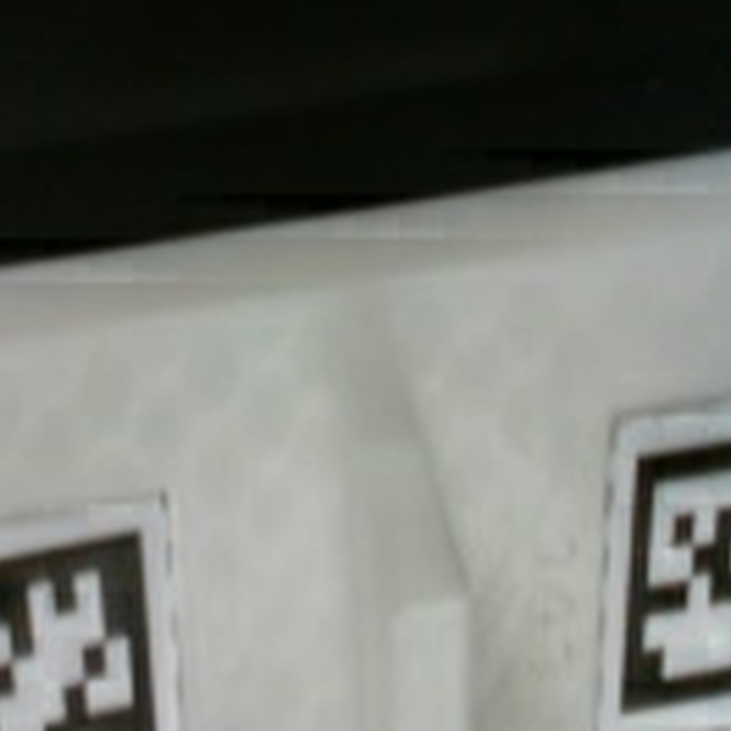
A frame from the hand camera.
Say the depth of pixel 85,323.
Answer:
Approximately 3.5 inches
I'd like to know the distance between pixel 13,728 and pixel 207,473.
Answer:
Approximately 1.1 inches
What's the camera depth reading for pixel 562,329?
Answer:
Approximately 3.8 inches
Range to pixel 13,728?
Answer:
Approximately 3.8 inches
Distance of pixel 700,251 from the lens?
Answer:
Approximately 3.9 inches
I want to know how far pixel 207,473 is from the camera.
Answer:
Approximately 3.7 inches
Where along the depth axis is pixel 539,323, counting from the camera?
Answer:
Approximately 3.8 inches
